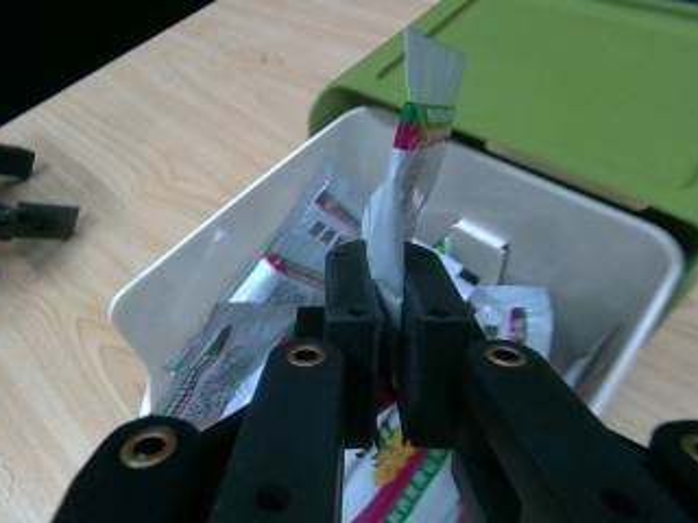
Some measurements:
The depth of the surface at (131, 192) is 35.1 cm.
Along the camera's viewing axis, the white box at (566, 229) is 17.1 cm out.
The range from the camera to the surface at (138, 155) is 37.6 cm.
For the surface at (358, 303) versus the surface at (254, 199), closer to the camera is the surface at (358, 303).
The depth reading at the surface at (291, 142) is 36.8 cm.
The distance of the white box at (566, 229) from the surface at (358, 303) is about 11.8 cm.
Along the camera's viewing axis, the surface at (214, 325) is 15.9 cm out.
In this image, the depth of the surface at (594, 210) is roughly 15.7 cm.
